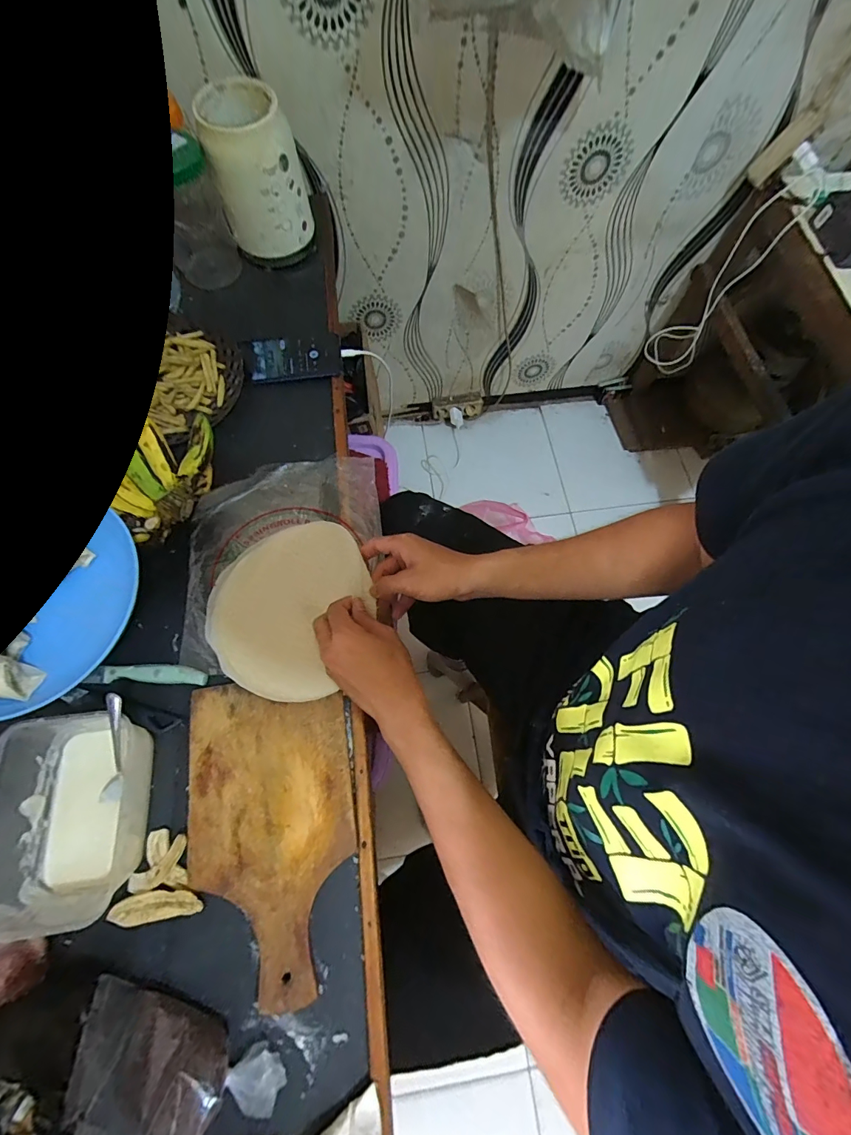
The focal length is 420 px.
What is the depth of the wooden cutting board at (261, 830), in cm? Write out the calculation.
Opposite edges: (267, 701), (267, 1014)
True span ≈ 32.0 cm
Span in the image = 1014 - 701 = 313 px
Distance from the camera = focal length · true span / span in the image = 420 · 32.0 / 313 = 42.9 cm
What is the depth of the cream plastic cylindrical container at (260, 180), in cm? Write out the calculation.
Opposite edges: (225, 78), (290, 260)
True span ≈ 28.3 cm
Span in the image = √((290 - 225)² + (260 - 78)²) = 193 px
Distance from the camera = focal length · true span / span in the image = 420 · 28.3 / 193 = 61.6 cm
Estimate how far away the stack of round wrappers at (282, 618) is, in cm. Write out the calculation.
Opposite edges: (292, 525), (292, 703)
True span ≈ 20.5 cm
Span in the image = 703 - 525 = 178 px
Distance from the camera = focal length · true span / span in the image = 420 · 20.5 / 178 = 48.4 cm
